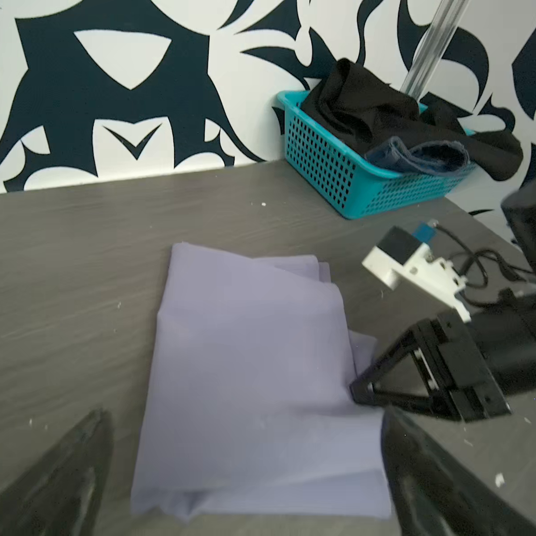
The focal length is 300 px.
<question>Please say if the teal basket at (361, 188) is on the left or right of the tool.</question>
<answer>right</answer>
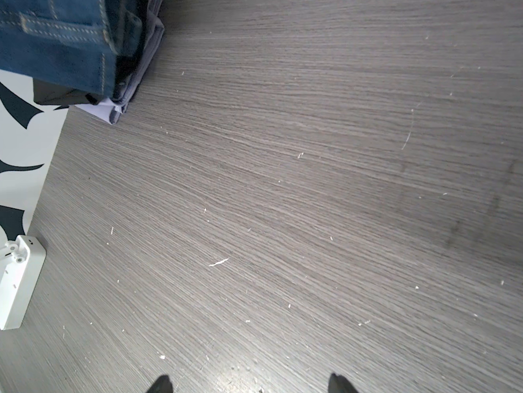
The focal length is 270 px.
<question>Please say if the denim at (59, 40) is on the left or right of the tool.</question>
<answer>left</answer>
